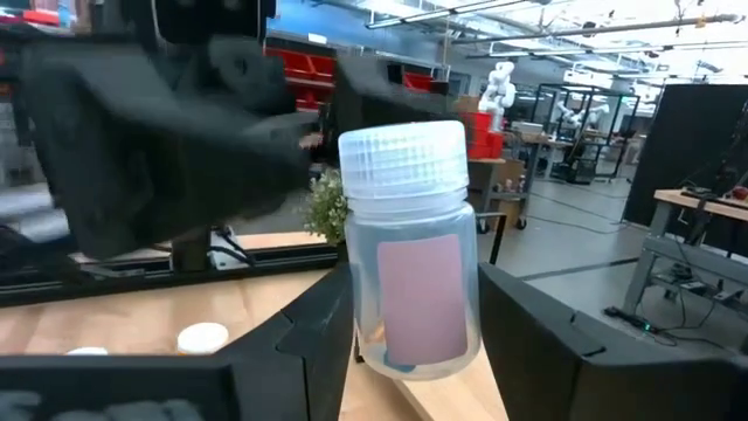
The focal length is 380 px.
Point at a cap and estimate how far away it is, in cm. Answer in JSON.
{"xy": [402, 158], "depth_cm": 8.7}
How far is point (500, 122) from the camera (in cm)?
315.8
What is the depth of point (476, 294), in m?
0.10
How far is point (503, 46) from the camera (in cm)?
507.7
